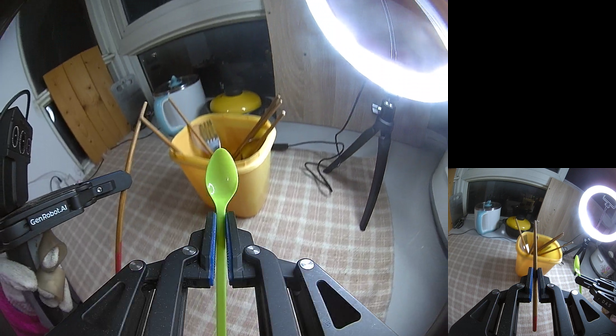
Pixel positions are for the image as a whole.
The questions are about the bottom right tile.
Input: Which is the more distant of the point at (x=518, y=191) and the point at (x=583, y=293)? Answer in JSON.
Output: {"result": "point at (x=518, y=191)"}
Input: Which is closer to the camera if you compare the point at (x=481, y=286) and the rice cooker at (x=601, y=263)? Answer in JSON.
Output: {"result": "point at (x=481, y=286)"}
Input: Camera-to-point at (x=504, y=244) range? [cm] Answer in JSON.
Output: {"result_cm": 38.9}
Input: Check whether the distance from the camera to the yellow lid at (x=524, y=224) exceeds 80 centimeters. Answer in JSON.
Output: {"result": false}
Input: Please report the distance between the lens and the point at (x=553, y=265). [cm] Answer in JSON.
Output: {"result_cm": 22.9}
